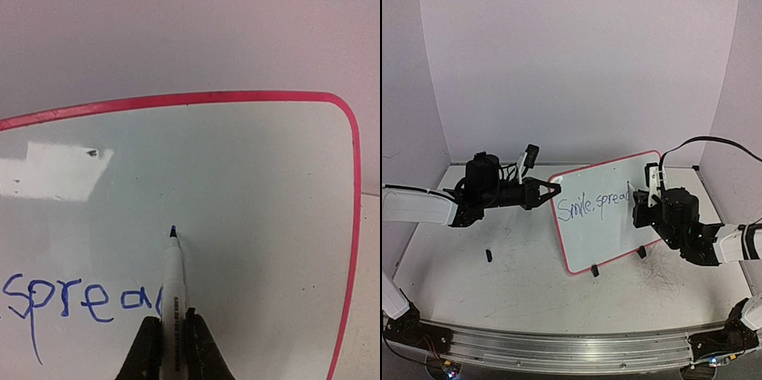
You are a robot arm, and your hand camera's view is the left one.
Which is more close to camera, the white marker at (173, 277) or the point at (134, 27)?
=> The white marker at (173, 277).
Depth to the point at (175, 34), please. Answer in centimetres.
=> 43.5 cm.
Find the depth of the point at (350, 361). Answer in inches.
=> 9.5 in.
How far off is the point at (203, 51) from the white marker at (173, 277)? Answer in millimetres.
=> 439 mm.
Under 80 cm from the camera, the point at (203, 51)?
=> Yes.
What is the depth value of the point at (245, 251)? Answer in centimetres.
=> 14.5 cm.
